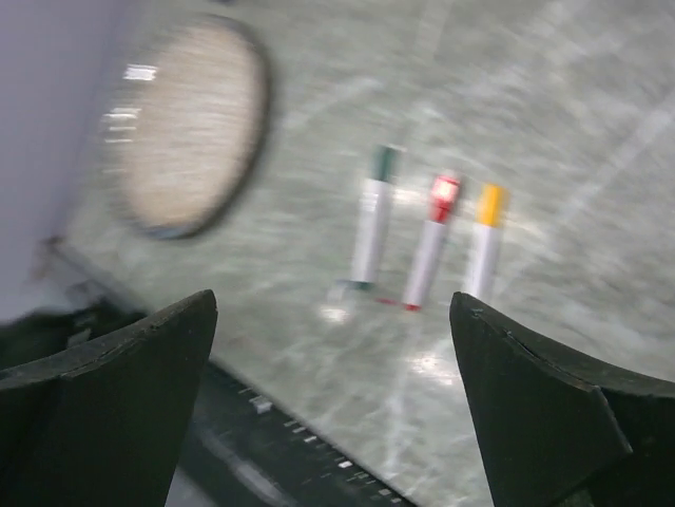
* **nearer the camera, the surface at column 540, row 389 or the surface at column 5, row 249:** the surface at column 540, row 389
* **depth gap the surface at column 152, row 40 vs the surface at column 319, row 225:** 203 millimetres
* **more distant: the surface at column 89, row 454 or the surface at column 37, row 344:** the surface at column 37, row 344
